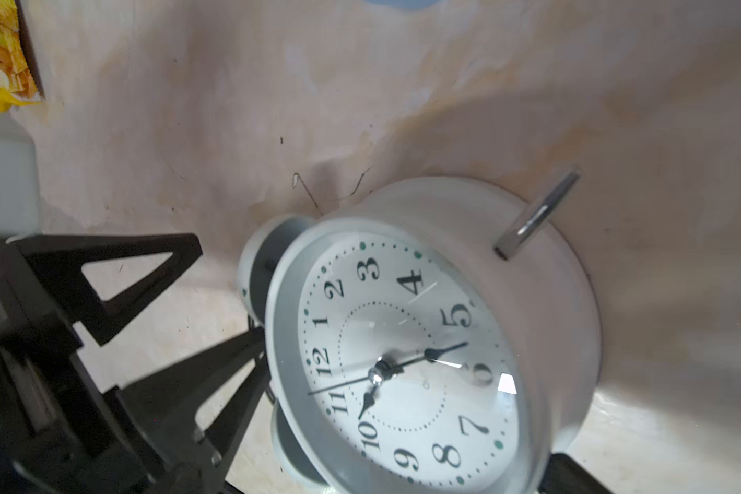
which direction should the robot hand go, and how much, to face the alarm clock straight on
Give it in cm.
Answer:
1.6 centimetres right and 2.9 centimetres up
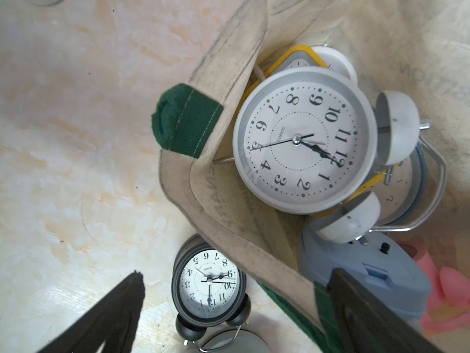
which direction should the robot hand go, and how much, to face the canvas bag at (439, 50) straight on
Give it in cm.
Answer:
16.6 centimetres right and 9.7 centimetres up
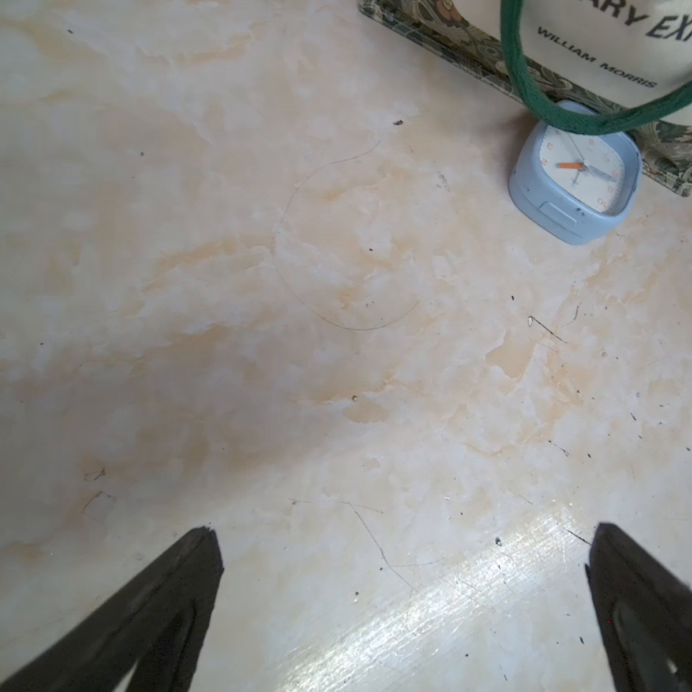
which direction should the robot hand go, and how much, to face the light blue square alarm clock straight on
Give it in cm.
Answer:
13.8 centimetres right and 5.4 centimetres up
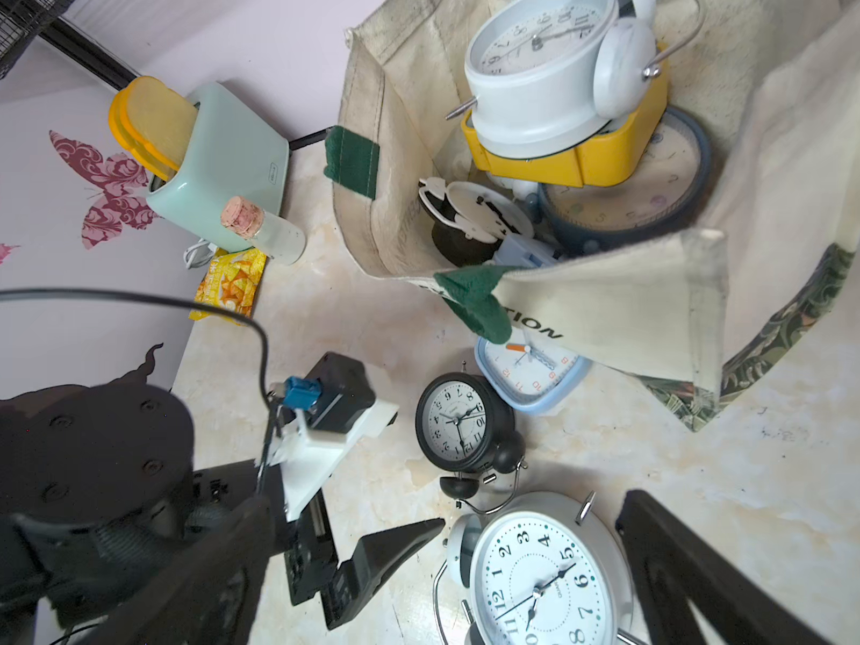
which direction should the robot hand go, and how much, to face the white clock at (554, 70) straight on
Give it in cm.
Answer:
6.3 centimetres right and 11.1 centimetres up
